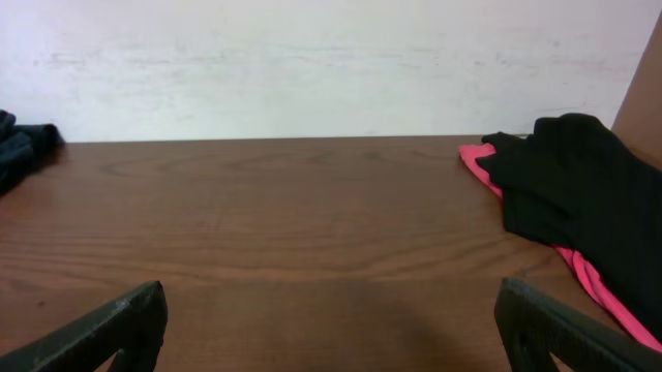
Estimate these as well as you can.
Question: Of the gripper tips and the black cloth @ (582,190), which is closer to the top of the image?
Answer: The black cloth @ (582,190).

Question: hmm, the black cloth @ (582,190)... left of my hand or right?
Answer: Right.

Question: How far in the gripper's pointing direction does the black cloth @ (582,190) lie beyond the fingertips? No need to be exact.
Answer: 279 mm.

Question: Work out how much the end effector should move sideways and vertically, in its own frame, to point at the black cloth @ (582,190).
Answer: 294 mm right and 96 mm down.

